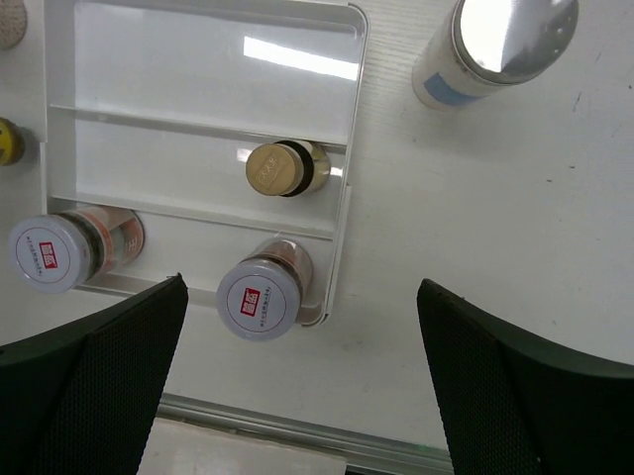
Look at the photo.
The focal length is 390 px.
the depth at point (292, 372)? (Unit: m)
0.411 m.
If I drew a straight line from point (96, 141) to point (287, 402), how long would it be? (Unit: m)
0.329 m.
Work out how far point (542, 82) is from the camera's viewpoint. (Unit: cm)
33.0 cm.
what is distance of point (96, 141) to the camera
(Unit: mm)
367 mm.
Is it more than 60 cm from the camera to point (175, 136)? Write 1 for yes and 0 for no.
0
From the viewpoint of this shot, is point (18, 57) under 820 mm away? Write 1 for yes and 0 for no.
1
